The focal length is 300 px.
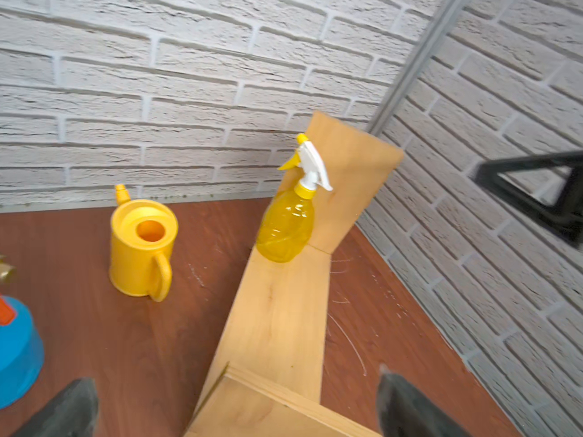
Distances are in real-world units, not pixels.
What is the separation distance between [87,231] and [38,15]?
0.315 meters

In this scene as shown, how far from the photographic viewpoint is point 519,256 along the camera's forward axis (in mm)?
657

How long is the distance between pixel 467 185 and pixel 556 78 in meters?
0.211

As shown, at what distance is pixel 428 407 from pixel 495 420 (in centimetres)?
69.1

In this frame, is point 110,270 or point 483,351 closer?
point 110,270

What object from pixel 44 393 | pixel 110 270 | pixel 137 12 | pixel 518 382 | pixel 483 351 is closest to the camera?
pixel 44 393

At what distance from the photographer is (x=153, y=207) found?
0.441 m

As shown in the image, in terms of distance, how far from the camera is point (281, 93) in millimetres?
638

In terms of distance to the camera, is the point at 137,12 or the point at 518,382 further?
the point at 518,382

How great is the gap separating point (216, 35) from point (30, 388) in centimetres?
54.6

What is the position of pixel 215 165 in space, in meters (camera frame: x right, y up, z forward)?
(-0.180, 0.114, 0.680)

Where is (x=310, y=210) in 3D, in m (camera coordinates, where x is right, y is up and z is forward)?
(0.025, 0.011, 0.500)

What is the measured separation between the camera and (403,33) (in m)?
0.701

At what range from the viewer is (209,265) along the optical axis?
1.855 feet

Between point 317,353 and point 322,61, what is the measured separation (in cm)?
52.0

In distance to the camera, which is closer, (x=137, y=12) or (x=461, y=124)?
(x=137, y=12)

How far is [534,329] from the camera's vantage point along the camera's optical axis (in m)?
0.648

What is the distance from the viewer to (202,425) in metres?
0.303

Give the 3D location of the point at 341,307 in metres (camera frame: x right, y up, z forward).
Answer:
(0.093, -0.167, 0.636)

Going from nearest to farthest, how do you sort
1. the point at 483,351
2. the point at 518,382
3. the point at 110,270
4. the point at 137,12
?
1. the point at 137,12
2. the point at 110,270
3. the point at 518,382
4. the point at 483,351

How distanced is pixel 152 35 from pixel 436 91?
622mm

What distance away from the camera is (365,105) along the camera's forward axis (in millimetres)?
801

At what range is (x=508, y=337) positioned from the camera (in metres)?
0.682
